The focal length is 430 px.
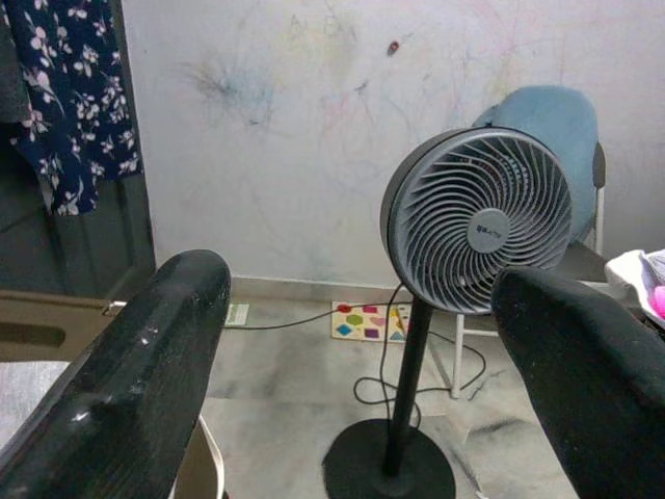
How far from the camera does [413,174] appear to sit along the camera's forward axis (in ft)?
1.79

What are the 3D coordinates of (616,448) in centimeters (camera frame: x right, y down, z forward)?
(4.1, 2.9, 6.2)

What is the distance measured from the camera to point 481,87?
3.979 feet

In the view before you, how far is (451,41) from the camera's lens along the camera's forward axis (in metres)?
1.16

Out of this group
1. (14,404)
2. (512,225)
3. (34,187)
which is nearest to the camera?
(14,404)

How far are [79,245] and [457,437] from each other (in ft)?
3.36

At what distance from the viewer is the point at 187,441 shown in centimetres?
8.0

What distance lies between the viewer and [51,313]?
0.31 meters

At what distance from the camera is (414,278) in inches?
23.17

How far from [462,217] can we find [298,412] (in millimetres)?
712

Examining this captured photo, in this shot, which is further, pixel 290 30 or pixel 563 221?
pixel 290 30

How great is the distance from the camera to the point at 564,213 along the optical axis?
58.8cm

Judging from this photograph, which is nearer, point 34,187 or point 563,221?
point 563,221

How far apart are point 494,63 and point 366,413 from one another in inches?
40.13

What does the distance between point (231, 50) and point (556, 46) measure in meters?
0.91

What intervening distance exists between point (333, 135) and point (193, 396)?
1237 millimetres

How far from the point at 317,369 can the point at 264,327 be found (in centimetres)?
23.2

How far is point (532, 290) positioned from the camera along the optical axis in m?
0.09

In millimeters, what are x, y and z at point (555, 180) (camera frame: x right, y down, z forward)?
(298, -96, 571)

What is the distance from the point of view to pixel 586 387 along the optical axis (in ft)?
0.22

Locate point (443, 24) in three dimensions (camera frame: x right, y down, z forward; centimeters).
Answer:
(29.2, -61.8, 114.4)

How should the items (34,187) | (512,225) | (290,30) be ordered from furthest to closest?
(290,30)
(34,187)
(512,225)

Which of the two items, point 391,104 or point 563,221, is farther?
point 391,104
